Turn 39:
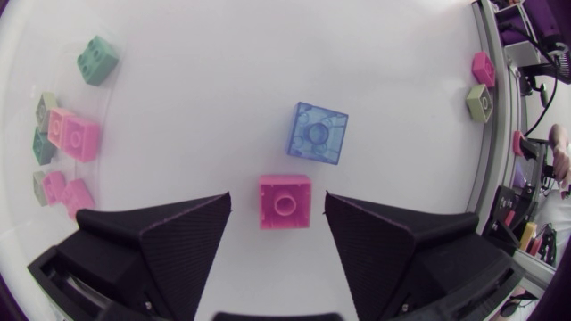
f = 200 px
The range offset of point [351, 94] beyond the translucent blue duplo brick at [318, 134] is 0.8 inches.
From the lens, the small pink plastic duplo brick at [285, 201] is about 4.3 inches away.
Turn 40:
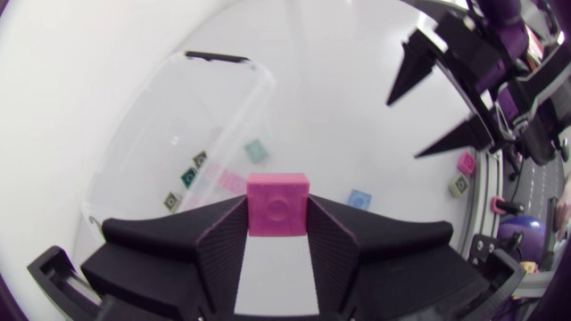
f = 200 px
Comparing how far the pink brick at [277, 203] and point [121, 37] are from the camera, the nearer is the pink brick at [277, 203].
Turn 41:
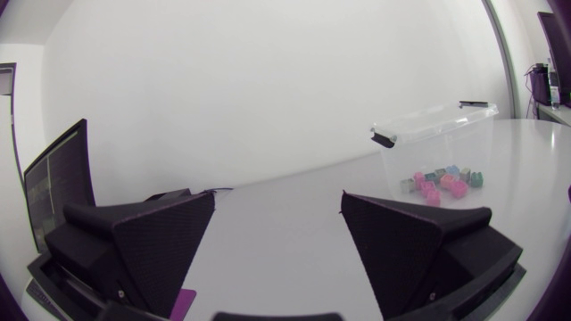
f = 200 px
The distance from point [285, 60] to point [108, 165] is 45.6 inches.
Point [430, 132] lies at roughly 9.7 inches from the camera.
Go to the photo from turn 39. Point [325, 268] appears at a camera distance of 5.8 inches.
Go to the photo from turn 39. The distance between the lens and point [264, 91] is 5.2 inches.
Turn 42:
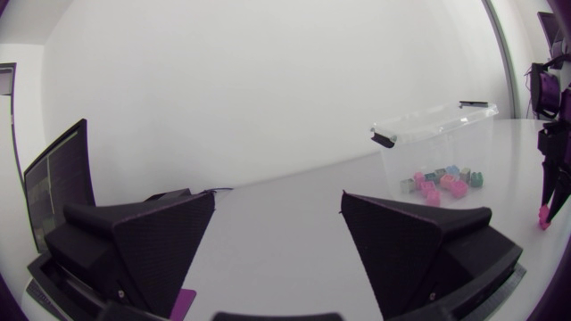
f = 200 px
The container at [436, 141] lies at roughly 10.0 inches from the camera.
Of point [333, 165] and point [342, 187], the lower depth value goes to point [342, 187].
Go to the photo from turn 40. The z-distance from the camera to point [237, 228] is 3.1 inches.
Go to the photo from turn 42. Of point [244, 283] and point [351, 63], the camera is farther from point [351, 63].
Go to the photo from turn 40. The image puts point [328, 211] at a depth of 2.8 inches.
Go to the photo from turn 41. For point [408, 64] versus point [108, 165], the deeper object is point [108, 165].
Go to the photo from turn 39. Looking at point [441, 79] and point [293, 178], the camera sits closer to point [293, 178].
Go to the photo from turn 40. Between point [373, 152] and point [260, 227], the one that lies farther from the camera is point [373, 152].
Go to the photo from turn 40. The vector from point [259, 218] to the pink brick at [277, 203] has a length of 0.5 inches.
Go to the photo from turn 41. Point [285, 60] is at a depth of 28.8 inches.
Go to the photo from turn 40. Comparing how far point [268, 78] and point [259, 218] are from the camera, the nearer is point [259, 218].
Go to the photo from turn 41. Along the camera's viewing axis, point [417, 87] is 27.4 inches out.
